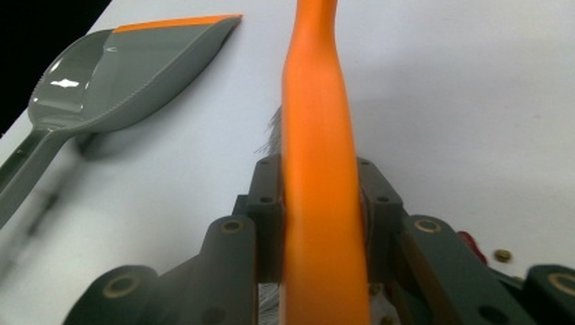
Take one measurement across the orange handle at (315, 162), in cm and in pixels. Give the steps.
True size ≈ 2.2 cm
Edges: (282, 162), (356, 162)
Apparent size = 356 − 282 = 74 px
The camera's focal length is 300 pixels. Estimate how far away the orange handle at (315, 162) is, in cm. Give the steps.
Depth = focal length × true size / apparent size = 300 × 2.2 / 74 = 8.9 cm
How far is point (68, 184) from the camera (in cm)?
23.4
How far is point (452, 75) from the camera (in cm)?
14.8
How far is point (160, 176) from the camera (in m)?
0.197
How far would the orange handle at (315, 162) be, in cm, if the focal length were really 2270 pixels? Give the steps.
Depth = focal length × true size / apparent size = 2270 × 2.2 / 74 = 67.5 cm
